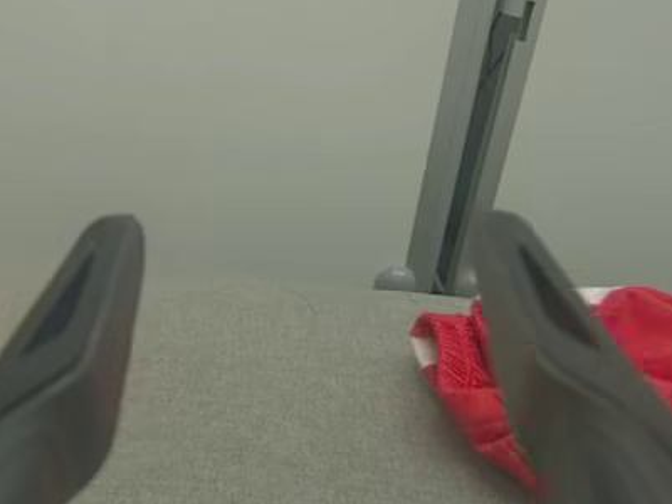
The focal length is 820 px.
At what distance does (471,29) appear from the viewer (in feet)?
2.24

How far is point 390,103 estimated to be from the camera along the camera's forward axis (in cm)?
70.6

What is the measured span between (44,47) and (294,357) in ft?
1.41

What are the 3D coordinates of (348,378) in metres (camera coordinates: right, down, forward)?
(0.006, 0.057, 0.384)

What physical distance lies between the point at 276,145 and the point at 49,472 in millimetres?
661

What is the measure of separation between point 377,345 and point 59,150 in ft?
1.40

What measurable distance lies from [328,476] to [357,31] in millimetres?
449

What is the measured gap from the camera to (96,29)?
26.61 inches

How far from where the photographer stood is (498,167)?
0.75 meters

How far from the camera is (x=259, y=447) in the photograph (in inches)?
12.96

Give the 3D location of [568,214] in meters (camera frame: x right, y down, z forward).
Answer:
(0.216, -0.036, 0.768)

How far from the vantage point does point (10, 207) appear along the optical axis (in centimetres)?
75.2

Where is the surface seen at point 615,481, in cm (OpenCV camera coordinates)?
(2.3, 1.9, 7.0)

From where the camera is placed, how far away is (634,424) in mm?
72

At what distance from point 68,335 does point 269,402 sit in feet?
0.92

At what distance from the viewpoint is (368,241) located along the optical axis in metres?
0.77

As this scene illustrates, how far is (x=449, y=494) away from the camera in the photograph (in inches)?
12.60
